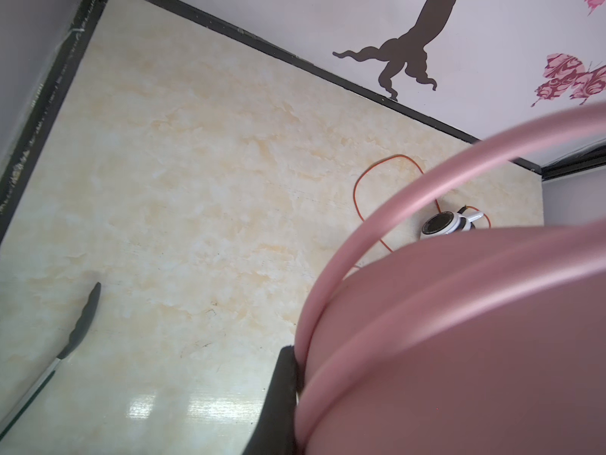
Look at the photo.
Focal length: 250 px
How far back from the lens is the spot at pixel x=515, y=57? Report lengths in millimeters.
486 mm
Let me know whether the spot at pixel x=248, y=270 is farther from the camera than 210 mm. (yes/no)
yes
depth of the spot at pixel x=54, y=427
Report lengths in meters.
0.337 m
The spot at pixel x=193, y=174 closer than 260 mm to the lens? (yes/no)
no
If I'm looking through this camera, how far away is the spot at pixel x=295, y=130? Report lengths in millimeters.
503 mm
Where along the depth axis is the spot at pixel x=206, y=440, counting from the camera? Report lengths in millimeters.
392 mm
